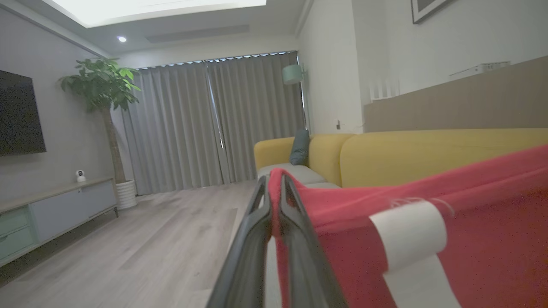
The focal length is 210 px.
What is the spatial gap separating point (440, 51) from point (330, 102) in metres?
1.254

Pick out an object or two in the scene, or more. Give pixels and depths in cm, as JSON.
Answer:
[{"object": "red-and-white fabric garment", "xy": [471, 223], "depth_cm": 12.6}]

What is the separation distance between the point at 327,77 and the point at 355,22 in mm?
772

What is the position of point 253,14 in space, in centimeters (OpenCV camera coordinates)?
(-28.8, -205.0, 283.3)

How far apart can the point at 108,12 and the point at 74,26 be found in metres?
0.471

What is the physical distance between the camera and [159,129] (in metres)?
3.471

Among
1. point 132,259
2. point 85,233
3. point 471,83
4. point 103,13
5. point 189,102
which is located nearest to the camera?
point 471,83

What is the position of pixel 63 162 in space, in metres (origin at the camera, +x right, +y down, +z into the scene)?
(-2.305, -0.008, 2.187)

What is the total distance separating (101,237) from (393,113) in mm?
2673

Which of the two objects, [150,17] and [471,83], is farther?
[150,17]

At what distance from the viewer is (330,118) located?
2.465m

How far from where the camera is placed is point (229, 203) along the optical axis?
98.41 inches

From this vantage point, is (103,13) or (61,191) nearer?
(61,191)

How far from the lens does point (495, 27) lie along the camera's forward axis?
2.929 feet

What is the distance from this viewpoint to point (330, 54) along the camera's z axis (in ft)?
7.225

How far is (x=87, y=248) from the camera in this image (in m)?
1.707

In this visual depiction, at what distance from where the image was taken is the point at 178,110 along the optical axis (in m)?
3.463

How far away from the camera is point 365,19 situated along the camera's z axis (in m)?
1.640
